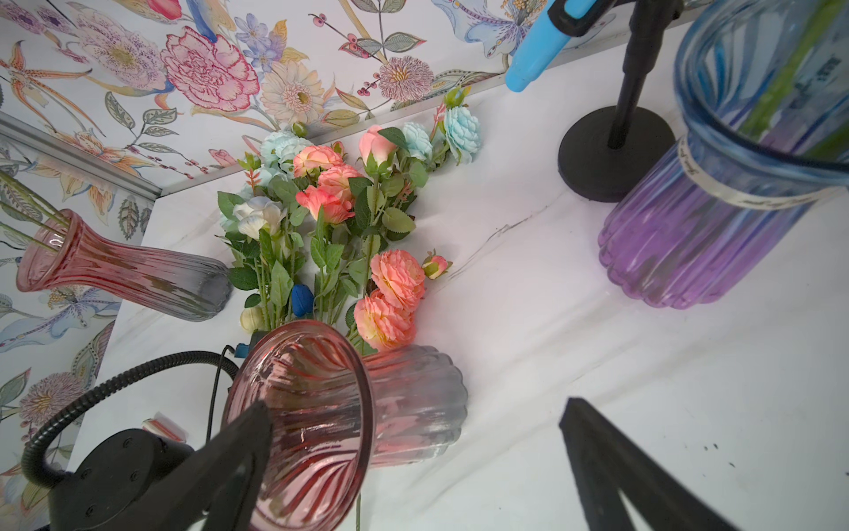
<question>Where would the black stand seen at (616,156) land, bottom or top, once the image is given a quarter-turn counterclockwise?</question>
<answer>Top</answer>
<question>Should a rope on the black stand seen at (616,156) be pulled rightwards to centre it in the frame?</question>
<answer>No</answer>
